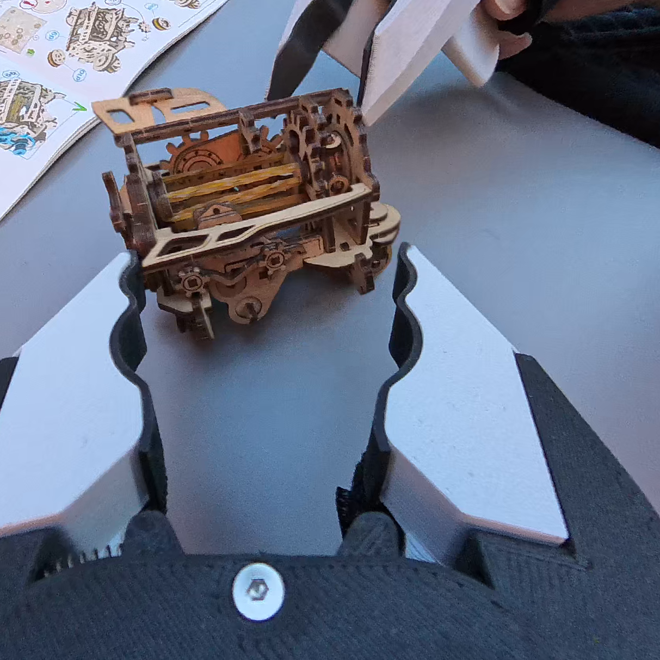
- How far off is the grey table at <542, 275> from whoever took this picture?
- 21.5 cm
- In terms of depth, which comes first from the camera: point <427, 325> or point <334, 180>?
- point <427, 325>
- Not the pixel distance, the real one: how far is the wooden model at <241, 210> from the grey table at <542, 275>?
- 14.8 cm
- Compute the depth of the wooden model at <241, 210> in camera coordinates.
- 13.8 cm
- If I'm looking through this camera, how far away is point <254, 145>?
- 13.9 cm
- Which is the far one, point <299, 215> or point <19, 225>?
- point <19, 225>
